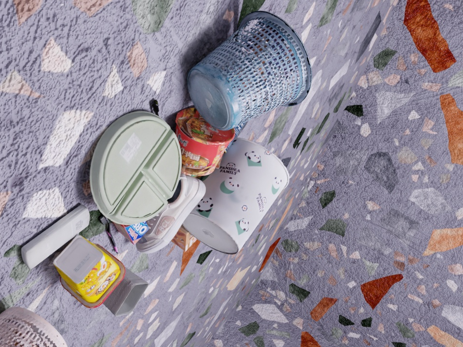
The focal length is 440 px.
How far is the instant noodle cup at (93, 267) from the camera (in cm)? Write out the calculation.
Edges: (62, 250), (111, 293)
Physical span ≈ 13.4 cm
Span in the image = sqrt((111 - 62)^2 + (293 - 250)^2) = 65 px
Distance = focal length * physical span / span in the image = 440 * 13.4 / 65 = 90.7 cm
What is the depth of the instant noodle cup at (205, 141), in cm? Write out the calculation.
Edges: (193, 106), (193, 177)
Physical span ≈ 16.1 cm
Span in the image = 177 - 106 = 71 px
Distance = focal length * physical span / span in the image = 440 * 16.1 / 71 = 99.8 cm
